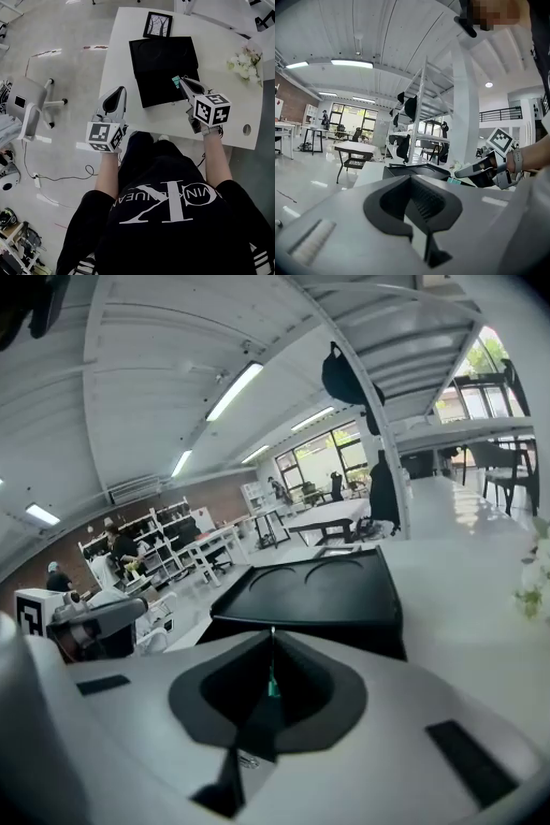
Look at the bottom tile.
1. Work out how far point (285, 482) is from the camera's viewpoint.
About 195.9 inches
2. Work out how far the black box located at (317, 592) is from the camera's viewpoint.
About 7.7 inches
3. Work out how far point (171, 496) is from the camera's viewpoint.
About 159.5 inches
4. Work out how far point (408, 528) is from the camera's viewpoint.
About 16.4 inches
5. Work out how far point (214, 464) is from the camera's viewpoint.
About 187.5 inches
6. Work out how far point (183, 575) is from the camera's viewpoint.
About 153.0 inches
